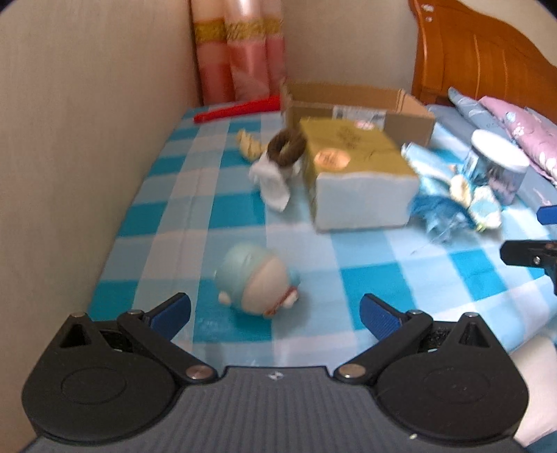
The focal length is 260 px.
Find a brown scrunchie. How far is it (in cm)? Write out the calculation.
Location: (283, 156)
Edges: (273, 161), (301, 132)
Apparent size = sqrt((301 - 273)^2 + (161 - 132)^2) = 40 px
Physical size: about 4.1 cm
Depth = focal length * physical size / apparent size = 260 * 4.1 / 40 = 26.6 cm
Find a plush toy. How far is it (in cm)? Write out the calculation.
Location: (254, 282)
Edges: (219, 267), (297, 295)
Apparent size = sqrt((297 - 219)^2 + (295 - 267)^2) = 83 px
Physical size: about 5.4 cm
Depth = focal length * physical size / apparent size = 260 * 5.4 / 83 = 16.9 cm
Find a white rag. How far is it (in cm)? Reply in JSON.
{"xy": [265, 173], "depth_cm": 24.0}
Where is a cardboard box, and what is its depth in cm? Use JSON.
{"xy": [358, 179], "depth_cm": 19.7}
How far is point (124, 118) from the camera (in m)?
0.261
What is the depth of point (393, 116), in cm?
30.9
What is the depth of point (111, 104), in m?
0.224
